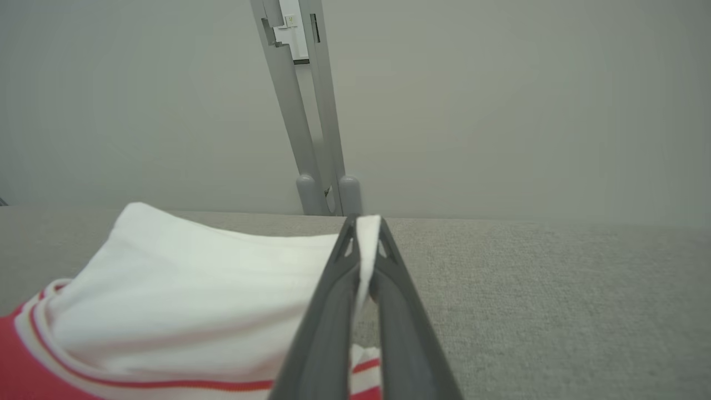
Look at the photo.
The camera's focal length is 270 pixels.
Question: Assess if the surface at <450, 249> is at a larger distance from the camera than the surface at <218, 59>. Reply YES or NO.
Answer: NO

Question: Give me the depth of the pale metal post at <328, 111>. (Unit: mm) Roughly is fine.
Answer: 455 mm

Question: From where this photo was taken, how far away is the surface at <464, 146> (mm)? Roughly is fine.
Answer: 463 mm

